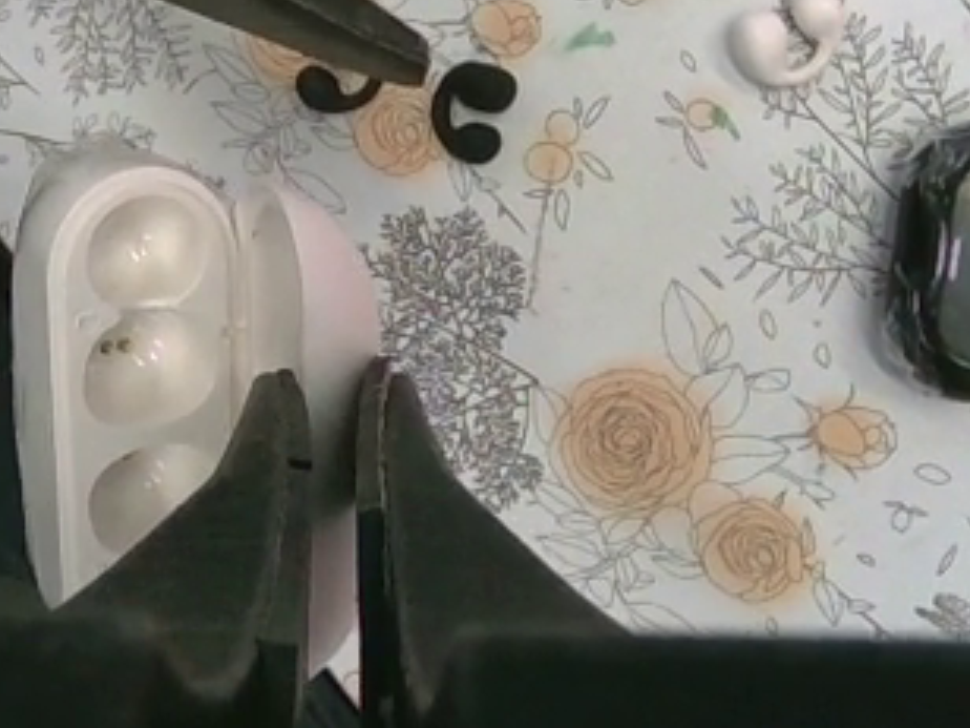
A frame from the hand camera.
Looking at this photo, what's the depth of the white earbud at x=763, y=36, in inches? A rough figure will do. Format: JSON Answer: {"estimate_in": 12}
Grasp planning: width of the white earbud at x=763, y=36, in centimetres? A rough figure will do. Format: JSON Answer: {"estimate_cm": 3}
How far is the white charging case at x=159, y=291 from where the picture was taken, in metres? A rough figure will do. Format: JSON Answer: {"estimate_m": 0.15}
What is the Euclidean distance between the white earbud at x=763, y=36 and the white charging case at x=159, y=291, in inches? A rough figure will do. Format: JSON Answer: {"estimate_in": 8}
